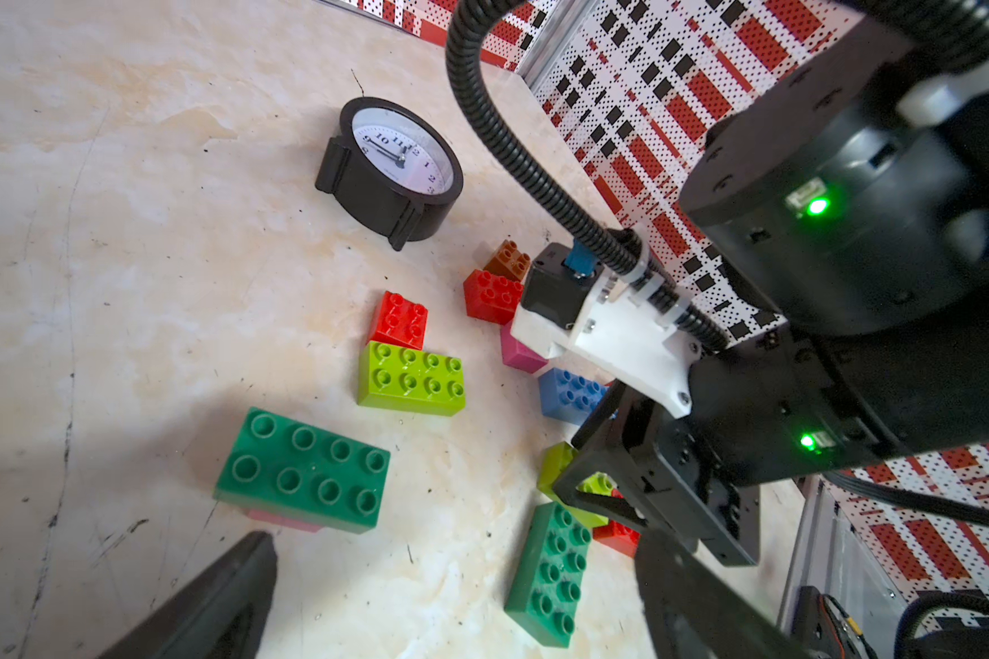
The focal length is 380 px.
(1) Range to the red block @ (494, 294), in m? Tell me briefly.
Solution: 0.297 meters, roughly.
(2) Are my fingertips within 0.17 meters of the dark green block @ (302, 473)?
Solution: Yes.
(3) What is the up/down distance the TCP must travel in the tool frame to align with the black round clock @ (400, 167), in m? Tell me briefly.
Solution: Roughly 0.062 meters up.
(4) How far is the black round clock @ (400, 167) laterally from where the fingertips are, in m? Tell me briefly.
Solution: About 0.041 meters to the left.
(5) How far laterally do the gripper fingers have to travel to be aligned with the red block @ (494, 294), in m? Tell me briefly.
Solution: 0.033 meters to the right, roughly.
(6) how much further does the gripper need to advance to be level with the black round clock @ (400, 167)
(in m) Tell me briefly.
Solution: 0.265 meters or so.
